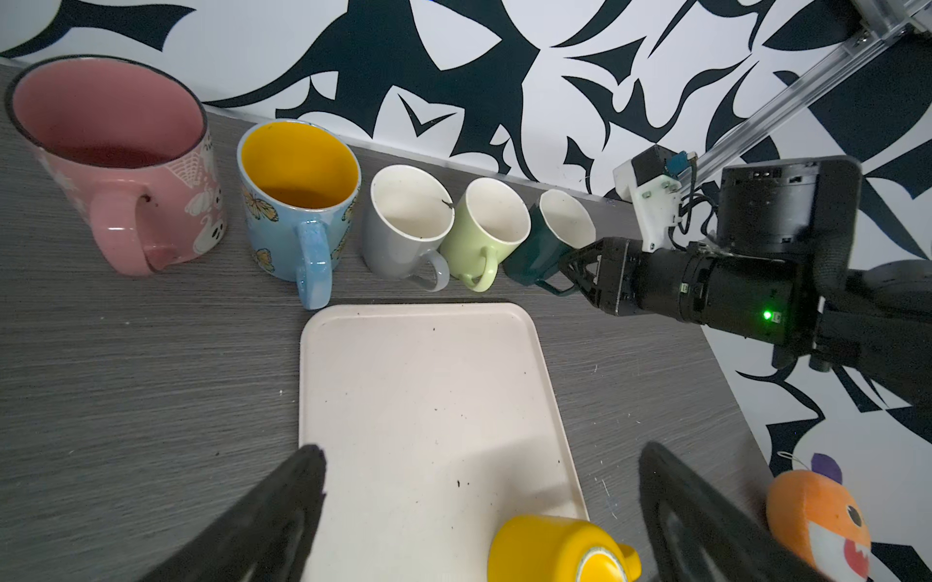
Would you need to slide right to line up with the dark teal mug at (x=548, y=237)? Yes
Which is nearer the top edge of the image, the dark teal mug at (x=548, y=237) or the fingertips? The dark teal mug at (x=548, y=237)
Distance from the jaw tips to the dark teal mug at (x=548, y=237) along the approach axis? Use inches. 11.6 in
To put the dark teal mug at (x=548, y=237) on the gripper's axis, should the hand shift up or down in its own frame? Down
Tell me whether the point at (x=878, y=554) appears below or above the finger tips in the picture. Below
